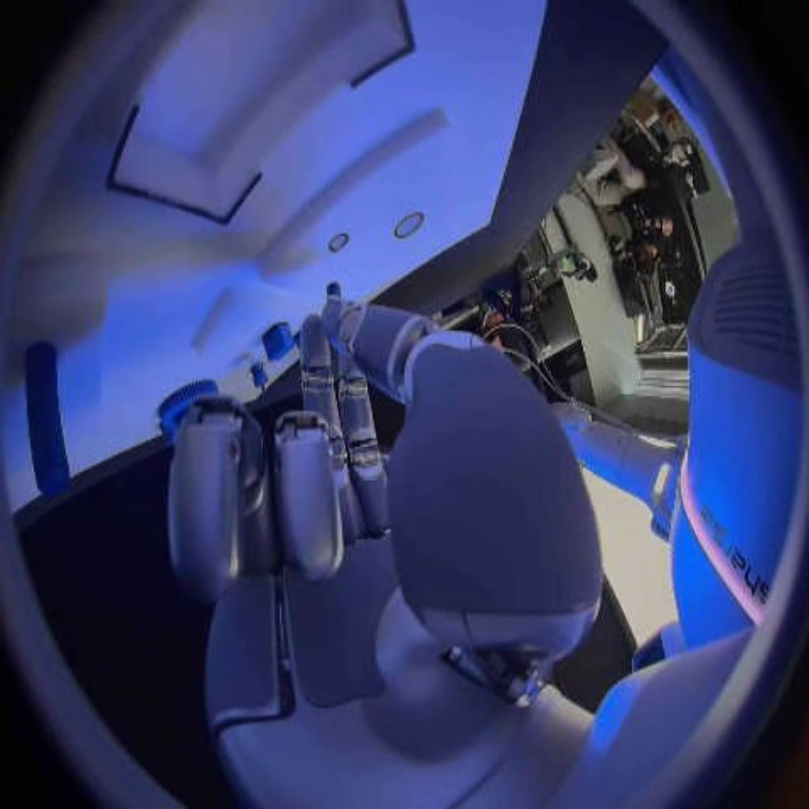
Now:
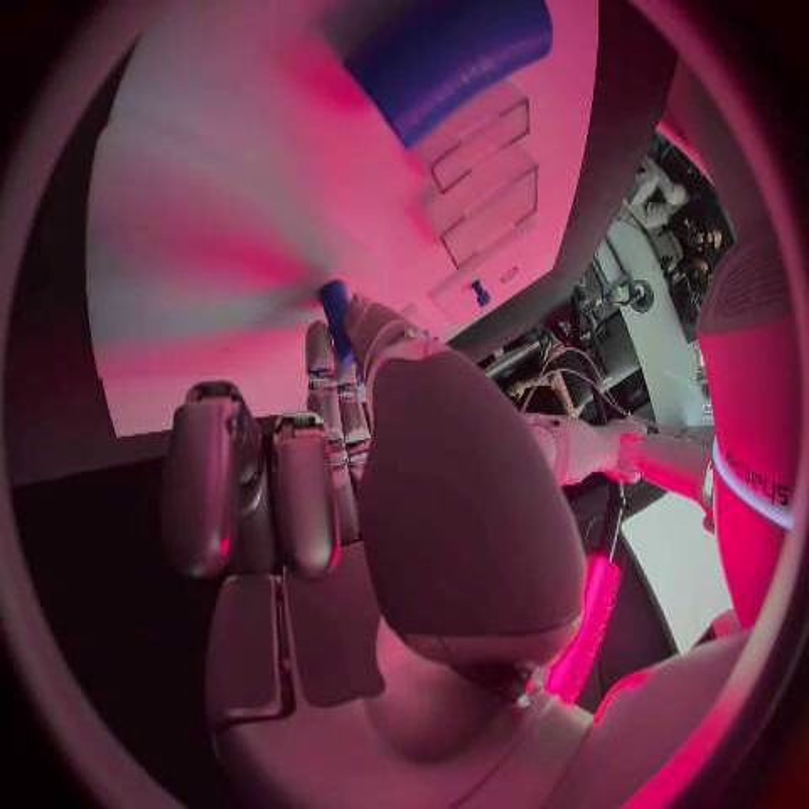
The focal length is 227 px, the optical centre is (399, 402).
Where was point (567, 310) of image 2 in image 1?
[508, 278]
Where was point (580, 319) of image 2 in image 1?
[522, 287]
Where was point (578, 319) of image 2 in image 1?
[520, 287]
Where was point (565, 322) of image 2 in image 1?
[505, 291]
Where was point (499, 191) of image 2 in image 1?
out of view
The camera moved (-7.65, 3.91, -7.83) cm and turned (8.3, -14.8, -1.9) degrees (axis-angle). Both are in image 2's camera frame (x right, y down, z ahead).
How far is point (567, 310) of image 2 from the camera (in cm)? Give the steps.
In image 1: (508, 278)
Lens distortion: too large to triangulate
Depth ≈ 55.3 cm
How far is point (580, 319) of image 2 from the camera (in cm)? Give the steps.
In image 1: (522, 287)
Lens distortion: too large to triangulate
Depth ≈ 51.6 cm
